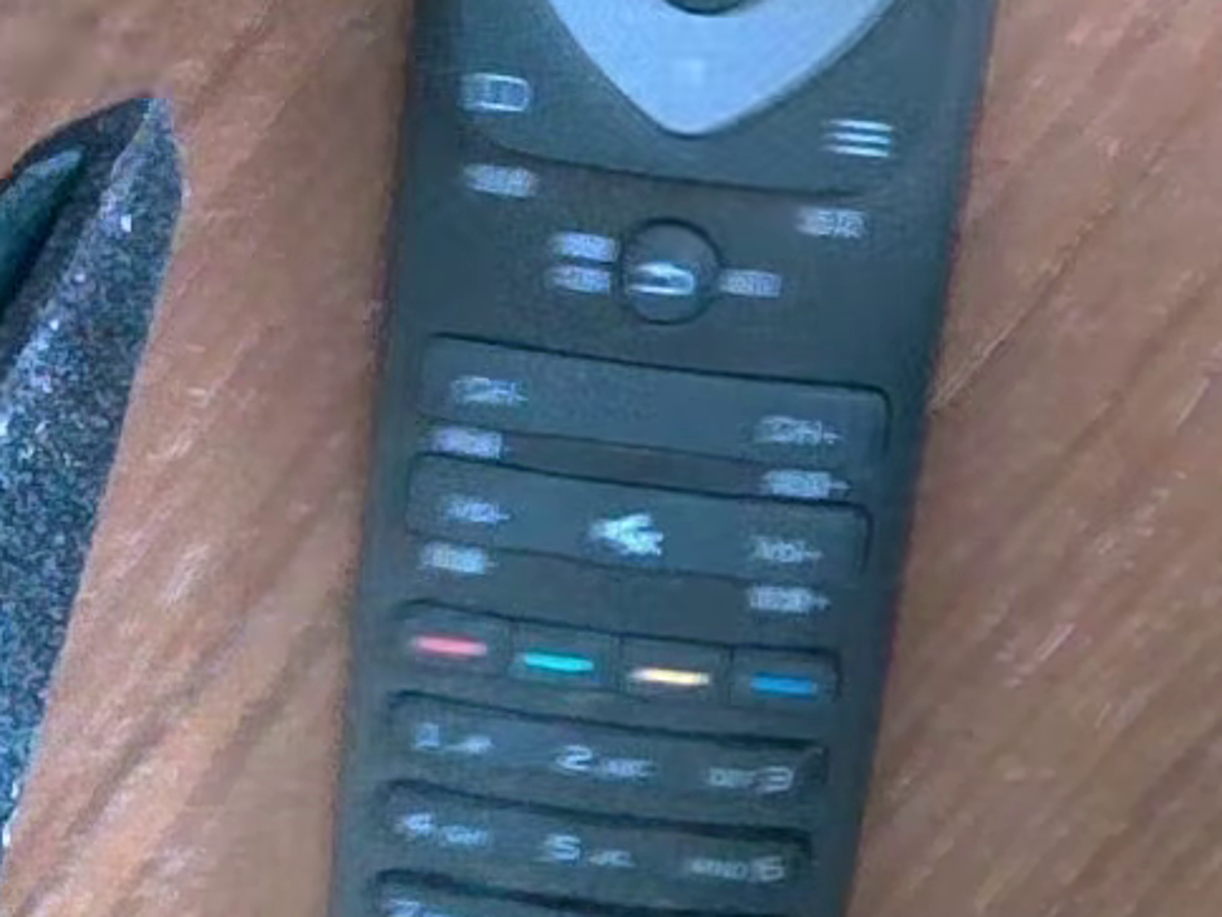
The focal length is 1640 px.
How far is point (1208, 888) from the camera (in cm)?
17.0
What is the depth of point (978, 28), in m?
0.14
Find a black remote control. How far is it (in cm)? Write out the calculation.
Position in the image: (694, 122)
Opposite edges: (403, 149), (953, 215)
Apparent size = √((953 - 403)² + (215 - 149)²) = 554 px
Actual size ≈ 4.8 cm
Distance from the camera = focal length × actual size / apparent size = 1640 × 4.8 / 554 = 14.2 cm
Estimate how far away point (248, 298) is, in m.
0.16
